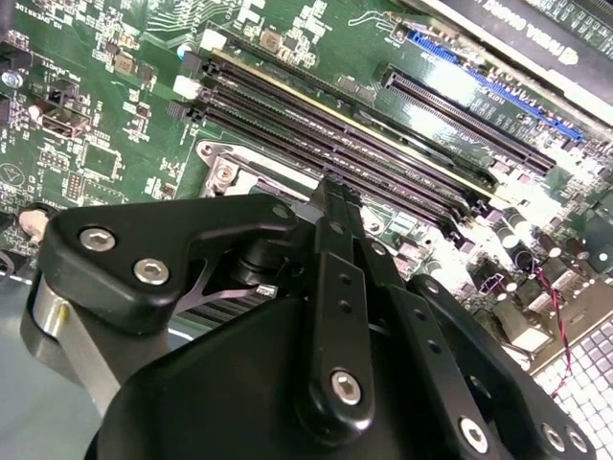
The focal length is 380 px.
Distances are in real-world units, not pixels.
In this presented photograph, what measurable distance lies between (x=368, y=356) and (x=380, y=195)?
127mm

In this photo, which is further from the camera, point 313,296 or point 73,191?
point 73,191

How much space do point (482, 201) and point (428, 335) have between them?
0.379ft

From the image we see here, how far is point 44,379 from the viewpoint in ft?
0.61

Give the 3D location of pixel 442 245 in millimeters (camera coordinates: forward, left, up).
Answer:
(209, -76, -10)

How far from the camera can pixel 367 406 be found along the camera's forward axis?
62 millimetres

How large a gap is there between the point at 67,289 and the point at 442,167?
157 millimetres

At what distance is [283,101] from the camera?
0.17 metres

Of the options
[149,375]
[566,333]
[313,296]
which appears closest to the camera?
[149,375]

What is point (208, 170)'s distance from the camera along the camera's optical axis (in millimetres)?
187

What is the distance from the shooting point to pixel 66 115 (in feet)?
0.55

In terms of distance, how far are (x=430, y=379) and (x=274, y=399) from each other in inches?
1.18

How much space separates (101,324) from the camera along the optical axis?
0.231ft

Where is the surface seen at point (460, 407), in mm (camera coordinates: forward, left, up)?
(68, -28, -32)

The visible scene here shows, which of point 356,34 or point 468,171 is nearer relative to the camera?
point 356,34

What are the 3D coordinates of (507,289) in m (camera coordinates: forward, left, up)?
(0.210, -0.112, -0.034)

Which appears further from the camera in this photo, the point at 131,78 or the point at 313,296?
the point at 131,78

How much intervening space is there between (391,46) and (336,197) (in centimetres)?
6.8

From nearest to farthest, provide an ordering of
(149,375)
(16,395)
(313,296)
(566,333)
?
1. (149,375)
2. (313,296)
3. (16,395)
4. (566,333)

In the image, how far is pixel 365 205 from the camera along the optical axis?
0.642 feet

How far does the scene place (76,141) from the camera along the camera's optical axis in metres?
0.18

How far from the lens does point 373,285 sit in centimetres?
10.4

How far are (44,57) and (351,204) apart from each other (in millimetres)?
145
